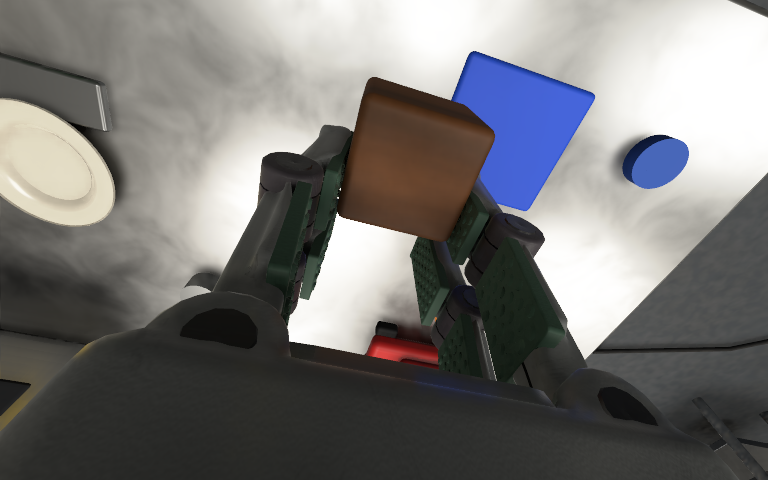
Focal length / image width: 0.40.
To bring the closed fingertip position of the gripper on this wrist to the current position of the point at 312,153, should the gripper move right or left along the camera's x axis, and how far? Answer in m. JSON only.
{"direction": "left", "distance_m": 0.022}

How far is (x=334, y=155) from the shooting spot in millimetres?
99

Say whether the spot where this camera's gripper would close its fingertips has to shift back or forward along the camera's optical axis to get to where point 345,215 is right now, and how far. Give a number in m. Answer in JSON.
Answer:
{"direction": "back", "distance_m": 0.024}

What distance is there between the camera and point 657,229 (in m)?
0.295

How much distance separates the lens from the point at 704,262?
1277 mm

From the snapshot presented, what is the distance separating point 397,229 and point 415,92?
0.156 feet

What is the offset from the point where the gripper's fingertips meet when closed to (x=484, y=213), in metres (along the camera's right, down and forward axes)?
(0.029, 0.000, -0.032)

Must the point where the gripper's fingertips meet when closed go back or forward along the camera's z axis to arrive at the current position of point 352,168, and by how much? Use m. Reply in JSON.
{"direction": "back", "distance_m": 0.032}

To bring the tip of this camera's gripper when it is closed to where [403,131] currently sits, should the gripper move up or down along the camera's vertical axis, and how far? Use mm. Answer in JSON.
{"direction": "up", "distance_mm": 22}

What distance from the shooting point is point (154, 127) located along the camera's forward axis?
0.815 ft

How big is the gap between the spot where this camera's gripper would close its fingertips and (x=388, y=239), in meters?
0.173

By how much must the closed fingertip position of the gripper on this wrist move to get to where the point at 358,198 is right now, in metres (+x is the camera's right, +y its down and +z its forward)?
(-0.009, -0.005, -0.027)

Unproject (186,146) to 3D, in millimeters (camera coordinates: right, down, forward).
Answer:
(-156, -74, 256)

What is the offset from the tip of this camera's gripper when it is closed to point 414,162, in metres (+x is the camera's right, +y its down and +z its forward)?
(0.008, -0.015, -0.034)

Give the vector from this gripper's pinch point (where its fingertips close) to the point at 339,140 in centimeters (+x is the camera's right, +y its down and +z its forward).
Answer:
(-1.6, -2.6, -1.9)

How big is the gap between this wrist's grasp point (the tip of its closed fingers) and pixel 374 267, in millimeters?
194

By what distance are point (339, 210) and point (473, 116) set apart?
0.170ft

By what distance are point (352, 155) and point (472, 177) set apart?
3.7 centimetres

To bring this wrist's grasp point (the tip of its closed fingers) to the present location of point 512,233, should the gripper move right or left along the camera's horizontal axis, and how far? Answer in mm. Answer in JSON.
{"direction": "right", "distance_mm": 34}

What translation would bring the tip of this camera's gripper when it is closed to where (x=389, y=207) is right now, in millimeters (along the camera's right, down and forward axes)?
(1, -2, -26)
